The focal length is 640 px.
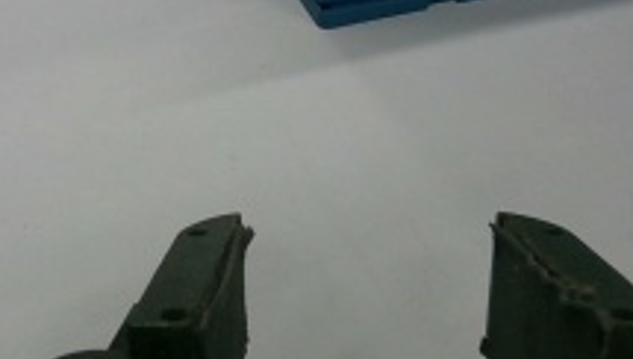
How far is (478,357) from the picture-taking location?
0.13 meters

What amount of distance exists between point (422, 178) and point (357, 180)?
17mm

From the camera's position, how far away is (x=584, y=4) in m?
0.22

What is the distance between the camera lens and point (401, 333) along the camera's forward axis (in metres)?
0.13

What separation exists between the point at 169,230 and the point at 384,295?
5.2 centimetres

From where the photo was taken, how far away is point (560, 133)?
177 millimetres

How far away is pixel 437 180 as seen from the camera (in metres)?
0.16

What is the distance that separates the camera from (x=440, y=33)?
8.24 inches

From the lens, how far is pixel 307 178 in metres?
0.16

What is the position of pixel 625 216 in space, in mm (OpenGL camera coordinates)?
(76, -9, -156)

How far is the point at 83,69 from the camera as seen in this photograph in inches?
7.64

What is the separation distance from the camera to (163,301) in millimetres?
75

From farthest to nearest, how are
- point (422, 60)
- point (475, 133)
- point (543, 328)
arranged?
point (422, 60) > point (475, 133) > point (543, 328)

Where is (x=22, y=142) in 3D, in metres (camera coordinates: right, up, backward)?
(-0.079, 0.010, -0.171)

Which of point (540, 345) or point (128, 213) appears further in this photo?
point (128, 213)

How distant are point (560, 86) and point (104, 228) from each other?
0.14m

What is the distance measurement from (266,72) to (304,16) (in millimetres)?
33

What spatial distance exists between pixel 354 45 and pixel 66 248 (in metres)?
0.11

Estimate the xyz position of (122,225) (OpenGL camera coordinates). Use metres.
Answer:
(-0.046, -0.011, -0.151)

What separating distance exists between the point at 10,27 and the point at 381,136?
0.416 feet

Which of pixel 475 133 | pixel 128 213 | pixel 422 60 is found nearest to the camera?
pixel 128 213

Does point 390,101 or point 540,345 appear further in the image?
point 390,101

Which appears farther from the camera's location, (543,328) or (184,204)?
(184,204)
